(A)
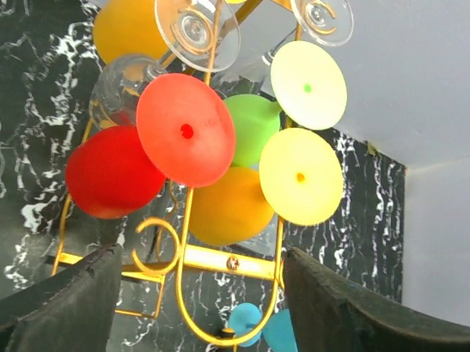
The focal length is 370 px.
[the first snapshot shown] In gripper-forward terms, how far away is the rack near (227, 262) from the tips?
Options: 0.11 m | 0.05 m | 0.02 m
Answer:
0.05 m
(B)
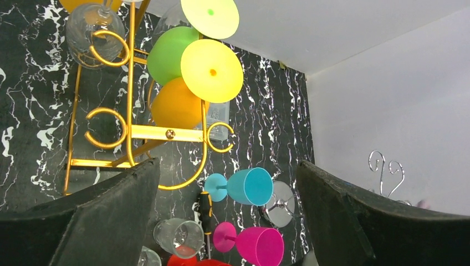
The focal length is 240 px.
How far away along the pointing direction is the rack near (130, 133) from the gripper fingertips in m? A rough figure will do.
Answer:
0.05 m
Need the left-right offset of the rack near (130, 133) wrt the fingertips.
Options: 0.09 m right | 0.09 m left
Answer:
0.09 m left
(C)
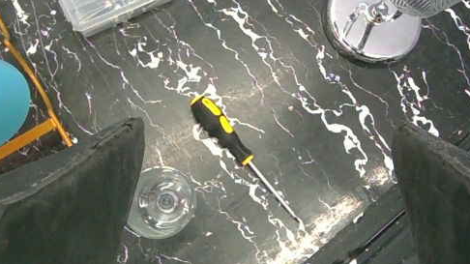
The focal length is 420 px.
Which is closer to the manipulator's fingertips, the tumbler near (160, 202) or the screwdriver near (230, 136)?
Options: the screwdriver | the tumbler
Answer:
the tumbler
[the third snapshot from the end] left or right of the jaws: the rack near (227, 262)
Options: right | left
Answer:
right
